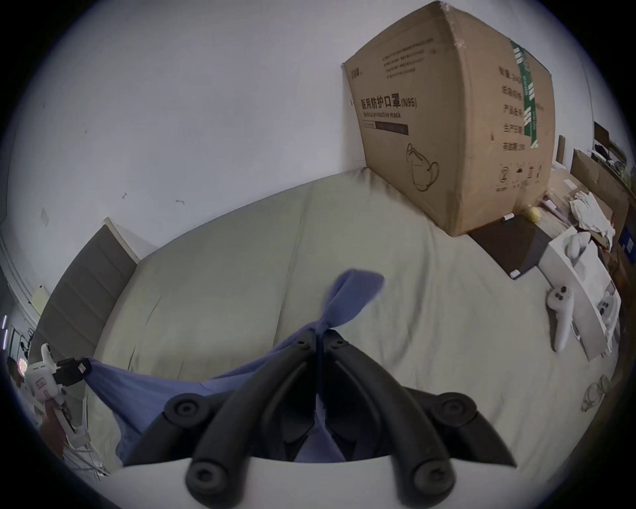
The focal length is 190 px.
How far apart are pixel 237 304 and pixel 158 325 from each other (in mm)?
300

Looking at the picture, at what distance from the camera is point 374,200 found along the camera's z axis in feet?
1.80

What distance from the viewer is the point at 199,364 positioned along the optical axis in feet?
0.93

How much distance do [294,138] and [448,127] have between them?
620 mm

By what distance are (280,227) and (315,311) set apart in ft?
1.07

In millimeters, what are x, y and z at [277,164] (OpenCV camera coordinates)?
(-179, -397, 755)

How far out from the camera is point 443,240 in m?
0.36

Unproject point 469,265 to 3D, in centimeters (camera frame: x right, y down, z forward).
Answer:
(29.9, 2.0, 29.3)

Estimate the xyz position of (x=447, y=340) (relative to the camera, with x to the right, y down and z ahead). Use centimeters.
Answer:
(19.2, 12.7, 21.7)

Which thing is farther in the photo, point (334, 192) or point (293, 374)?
point (334, 192)

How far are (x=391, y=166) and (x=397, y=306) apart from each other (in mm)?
487

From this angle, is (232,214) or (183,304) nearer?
(183,304)

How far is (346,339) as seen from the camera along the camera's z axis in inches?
10.61

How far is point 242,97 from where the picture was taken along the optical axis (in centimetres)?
54.0

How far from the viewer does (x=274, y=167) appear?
76.1 centimetres

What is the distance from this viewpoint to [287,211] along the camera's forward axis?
0.64m

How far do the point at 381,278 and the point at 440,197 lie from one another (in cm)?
24.9

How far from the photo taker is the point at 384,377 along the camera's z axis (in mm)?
60

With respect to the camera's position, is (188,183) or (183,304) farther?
(188,183)

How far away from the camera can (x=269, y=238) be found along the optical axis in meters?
0.54

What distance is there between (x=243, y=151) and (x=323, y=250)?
23.70 inches

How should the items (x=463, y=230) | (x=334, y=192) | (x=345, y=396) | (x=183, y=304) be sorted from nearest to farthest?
1. (x=345, y=396)
2. (x=463, y=230)
3. (x=183, y=304)
4. (x=334, y=192)

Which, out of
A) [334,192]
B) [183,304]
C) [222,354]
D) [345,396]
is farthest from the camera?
[334,192]
